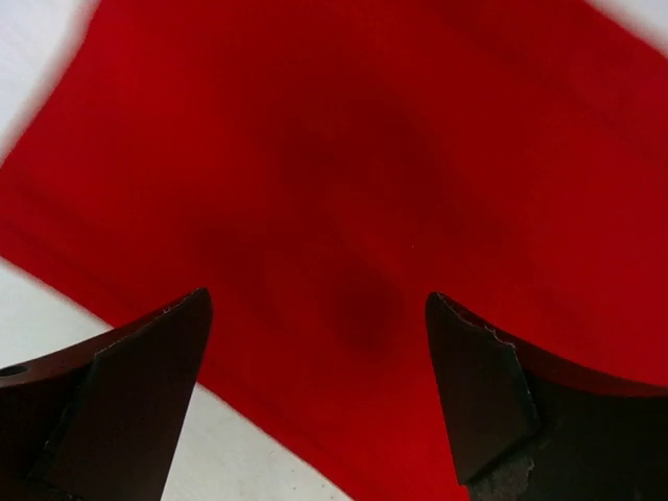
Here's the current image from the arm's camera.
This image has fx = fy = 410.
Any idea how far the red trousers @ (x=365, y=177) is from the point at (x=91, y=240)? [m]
0.139
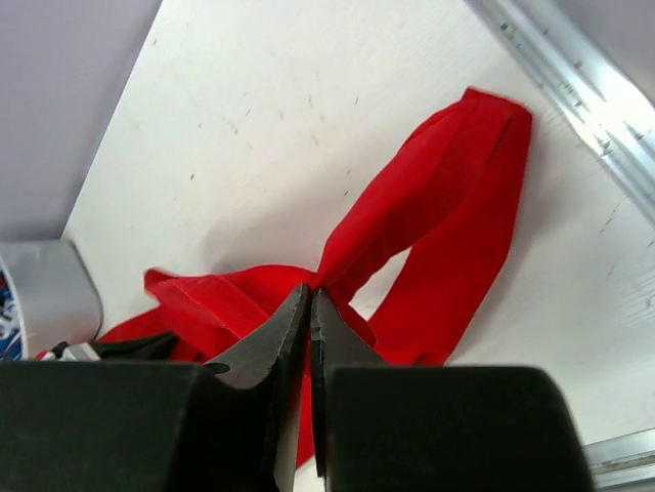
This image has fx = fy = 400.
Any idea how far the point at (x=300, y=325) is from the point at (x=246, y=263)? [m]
0.441
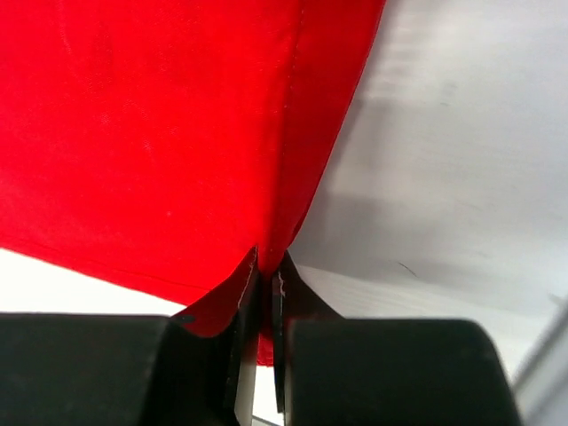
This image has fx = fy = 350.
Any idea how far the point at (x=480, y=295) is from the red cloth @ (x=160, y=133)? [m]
0.132
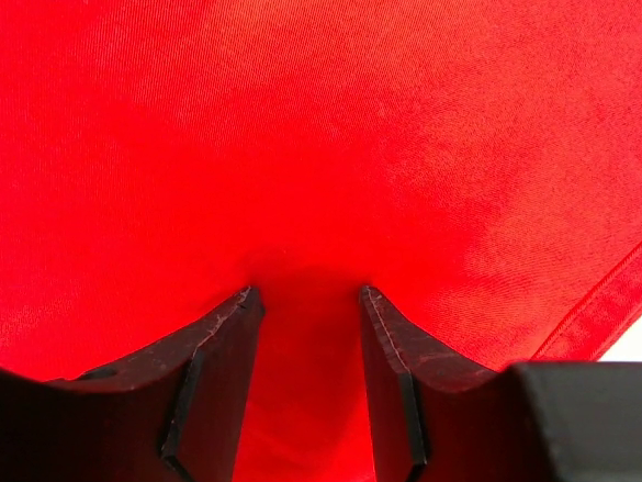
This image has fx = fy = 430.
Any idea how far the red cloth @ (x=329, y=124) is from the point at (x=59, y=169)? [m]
0.082
